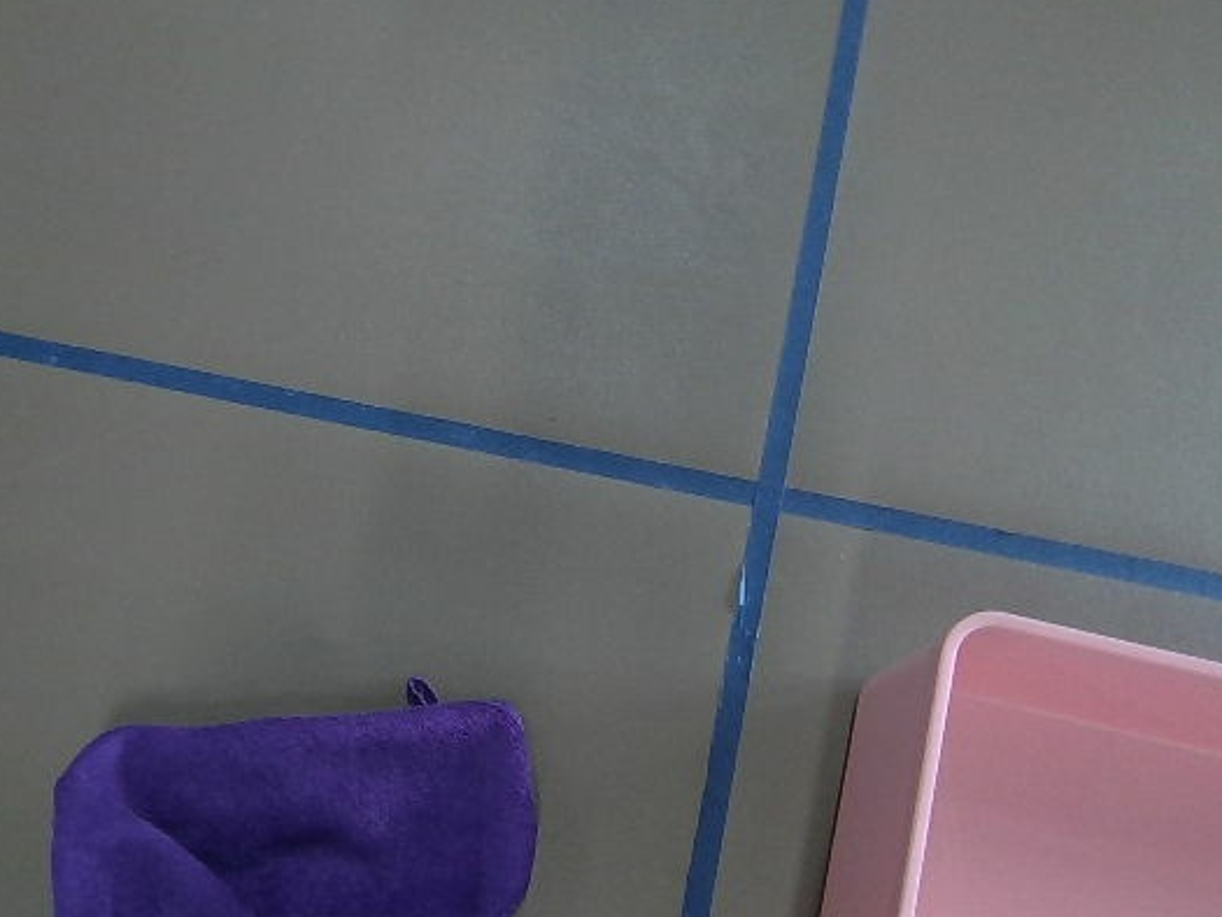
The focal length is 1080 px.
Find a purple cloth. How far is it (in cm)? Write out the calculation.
Location: (282, 892)
Endpoints: (54, 892), (522, 892)
Apparent size = 522 - 54 = 468 px
True size ≈ 15.8 cm
Distance = focal length × true size / apparent size = 1080 × 15.8 / 468 = 36.5 cm
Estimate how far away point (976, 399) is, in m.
0.421
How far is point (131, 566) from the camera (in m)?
0.418
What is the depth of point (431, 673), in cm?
40.9
